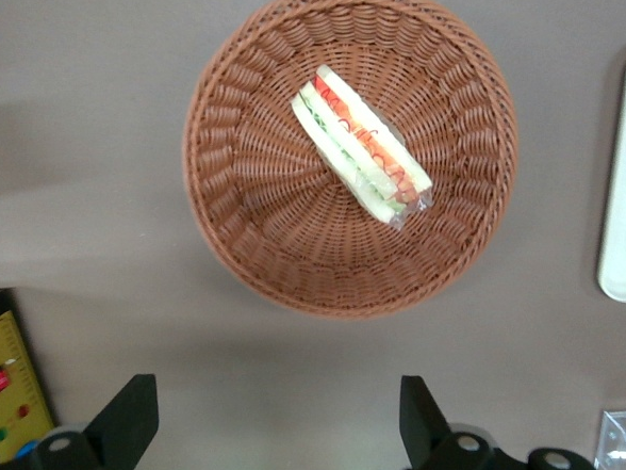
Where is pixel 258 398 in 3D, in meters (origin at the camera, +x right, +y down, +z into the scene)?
(-0.069, 0.205, 0.511)

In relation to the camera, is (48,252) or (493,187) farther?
(48,252)

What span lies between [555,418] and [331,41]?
0.510 metres

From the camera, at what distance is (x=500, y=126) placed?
345 mm

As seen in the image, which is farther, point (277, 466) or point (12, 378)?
point (277, 466)

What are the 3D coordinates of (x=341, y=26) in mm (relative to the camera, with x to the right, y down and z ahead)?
(24, -175, 351)

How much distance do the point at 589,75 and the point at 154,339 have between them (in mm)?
533

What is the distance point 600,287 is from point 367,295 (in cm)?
26.1

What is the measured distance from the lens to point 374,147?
1.016 ft

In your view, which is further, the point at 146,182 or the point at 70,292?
the point at 70,292

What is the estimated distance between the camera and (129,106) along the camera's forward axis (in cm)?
40.8

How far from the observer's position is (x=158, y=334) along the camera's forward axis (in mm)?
487

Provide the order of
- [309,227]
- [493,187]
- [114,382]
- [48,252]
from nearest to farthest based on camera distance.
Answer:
[493,187]
[309,227]
[48,252]
[114,382]

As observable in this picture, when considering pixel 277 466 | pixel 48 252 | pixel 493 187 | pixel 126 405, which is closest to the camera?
pixel 126 405

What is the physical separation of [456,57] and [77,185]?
388 mm

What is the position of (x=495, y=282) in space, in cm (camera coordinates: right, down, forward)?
(20.1, 5.3, 45.2)

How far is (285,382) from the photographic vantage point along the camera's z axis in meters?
0.502

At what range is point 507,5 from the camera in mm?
371

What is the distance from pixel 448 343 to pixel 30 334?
501 mm

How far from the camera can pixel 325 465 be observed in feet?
1.776

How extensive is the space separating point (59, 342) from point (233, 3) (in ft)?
1.412

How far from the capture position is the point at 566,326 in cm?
46.6

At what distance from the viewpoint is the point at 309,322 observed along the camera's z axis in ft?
1.559
